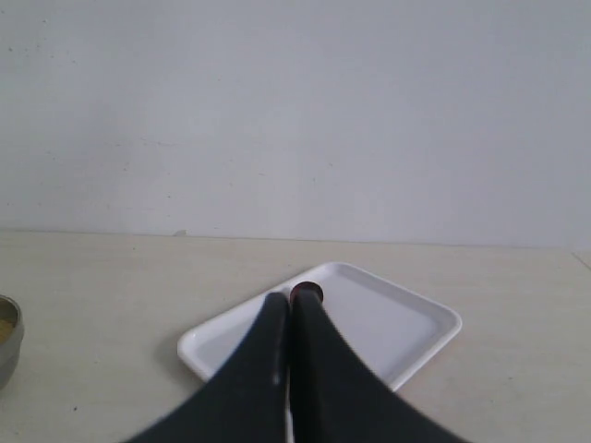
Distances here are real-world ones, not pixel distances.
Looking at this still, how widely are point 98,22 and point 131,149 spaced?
0.566 feet

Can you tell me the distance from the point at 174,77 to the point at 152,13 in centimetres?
8.1

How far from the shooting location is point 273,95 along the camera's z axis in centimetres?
61.9

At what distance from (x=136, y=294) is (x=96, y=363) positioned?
120 millimetres

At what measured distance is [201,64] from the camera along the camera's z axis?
61.1 cm

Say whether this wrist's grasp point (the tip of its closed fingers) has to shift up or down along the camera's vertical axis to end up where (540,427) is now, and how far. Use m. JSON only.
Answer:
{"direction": "down", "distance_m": 0.152}

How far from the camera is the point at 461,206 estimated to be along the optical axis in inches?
25.98

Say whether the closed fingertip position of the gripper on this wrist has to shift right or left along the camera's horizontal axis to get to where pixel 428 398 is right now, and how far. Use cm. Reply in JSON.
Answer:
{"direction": "right", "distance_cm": 11.8}

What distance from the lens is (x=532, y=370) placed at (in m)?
0.44

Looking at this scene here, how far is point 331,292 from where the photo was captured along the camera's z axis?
1.828 feet

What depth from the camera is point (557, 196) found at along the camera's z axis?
2.111ft

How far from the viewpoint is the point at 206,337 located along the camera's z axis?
0.47 metres

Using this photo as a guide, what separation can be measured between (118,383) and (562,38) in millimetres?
631

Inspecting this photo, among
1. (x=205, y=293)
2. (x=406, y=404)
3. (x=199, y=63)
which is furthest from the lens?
(x=199, y=63)

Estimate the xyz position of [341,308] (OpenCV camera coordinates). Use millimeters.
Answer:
(54, 123, 524)

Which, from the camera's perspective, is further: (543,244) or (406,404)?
(543,244)

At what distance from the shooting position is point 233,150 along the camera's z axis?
654 mm

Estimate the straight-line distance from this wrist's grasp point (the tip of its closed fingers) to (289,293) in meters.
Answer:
0.43

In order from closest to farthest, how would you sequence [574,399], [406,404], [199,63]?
[406,404] → [574,399] → [199,63]

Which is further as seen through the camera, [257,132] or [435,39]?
[257,132]

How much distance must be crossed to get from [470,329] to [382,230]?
220 mm

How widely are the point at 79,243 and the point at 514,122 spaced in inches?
25.20

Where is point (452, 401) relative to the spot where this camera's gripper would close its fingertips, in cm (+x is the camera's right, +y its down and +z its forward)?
(13.8, 14.2, 27.8)

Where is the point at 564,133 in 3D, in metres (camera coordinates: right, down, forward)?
(0.359, -0.091, 0.610)

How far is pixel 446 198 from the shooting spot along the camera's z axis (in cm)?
65.7

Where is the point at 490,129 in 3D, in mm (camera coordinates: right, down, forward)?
(264, -97, 615)

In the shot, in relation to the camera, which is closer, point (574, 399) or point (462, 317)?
point (574, 399)
